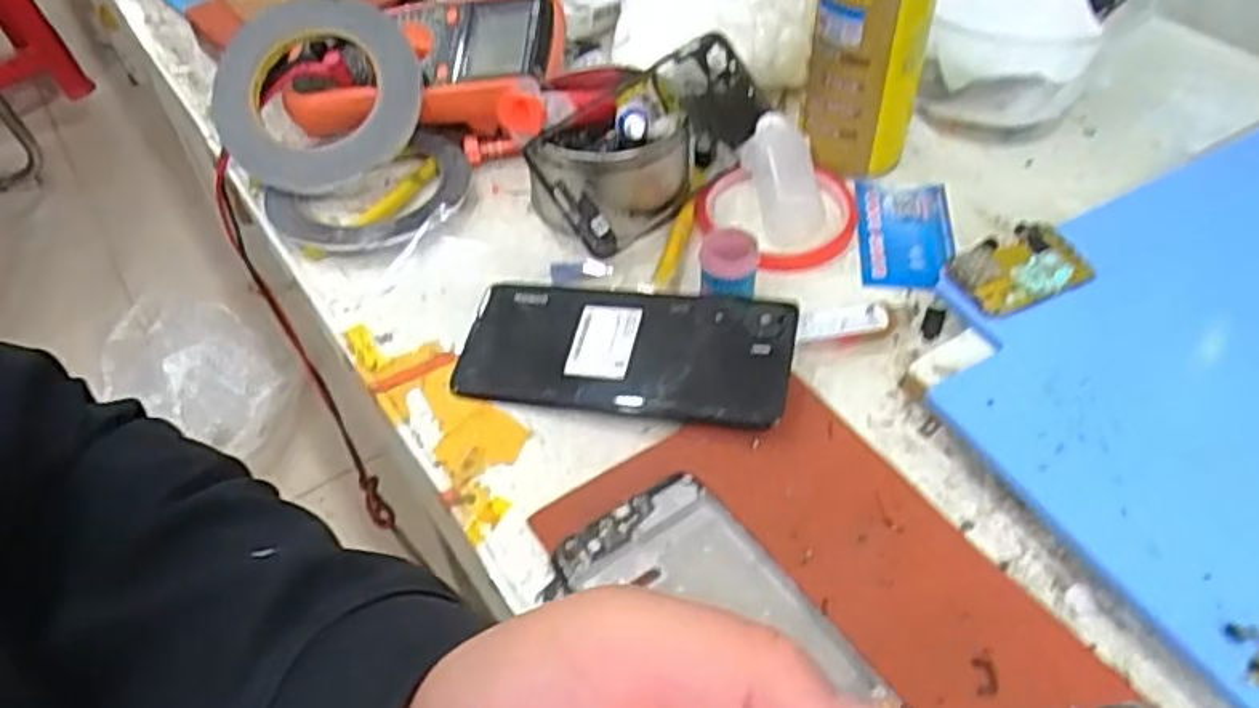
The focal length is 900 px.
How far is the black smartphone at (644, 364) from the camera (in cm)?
44.3
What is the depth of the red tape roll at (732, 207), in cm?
52.1
